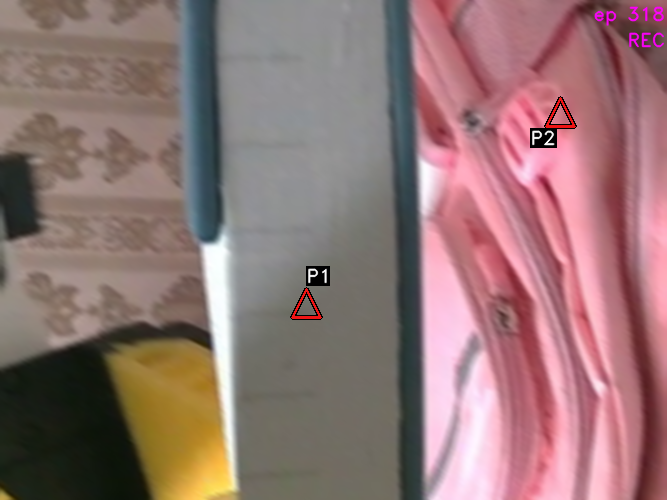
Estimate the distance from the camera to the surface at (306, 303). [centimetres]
5.0
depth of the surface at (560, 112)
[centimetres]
33.2
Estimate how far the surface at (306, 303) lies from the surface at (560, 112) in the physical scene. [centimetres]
30.1
